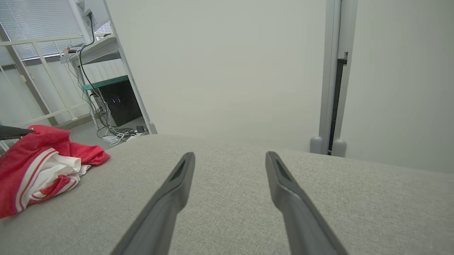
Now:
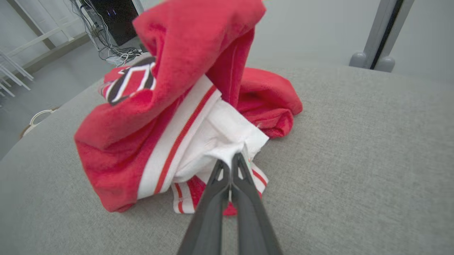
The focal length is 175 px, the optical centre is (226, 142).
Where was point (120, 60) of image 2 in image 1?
[115, 138]
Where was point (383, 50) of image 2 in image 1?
[334, 134]
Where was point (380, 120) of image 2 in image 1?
[312, 199]
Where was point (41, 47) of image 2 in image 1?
[43, 123]
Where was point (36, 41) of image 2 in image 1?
[42, 118]
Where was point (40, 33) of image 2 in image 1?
[47, 112]
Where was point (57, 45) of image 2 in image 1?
[60, 122]
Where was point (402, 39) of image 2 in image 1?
[346, 125]
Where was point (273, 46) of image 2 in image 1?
[247, 131]
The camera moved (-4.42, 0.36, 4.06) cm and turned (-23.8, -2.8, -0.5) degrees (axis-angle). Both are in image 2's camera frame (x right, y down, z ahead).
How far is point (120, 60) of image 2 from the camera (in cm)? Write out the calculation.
Same point in image 1: (115, 138)
Lens distortion: small
With the camera's turn undone = (115, 138) rotated by (23.8, 2.8, 0.5) degrees = (116, 60)
Shift in x = 116 − 120 = -4 px, too small to triangulate
Depth by eye ≈ 153.4 cm
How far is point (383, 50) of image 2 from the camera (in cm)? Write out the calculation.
Same point in image 1: (334, 134)
Lens distortion: too large to triangulate
Depth by eye ≈ 46.0 cm
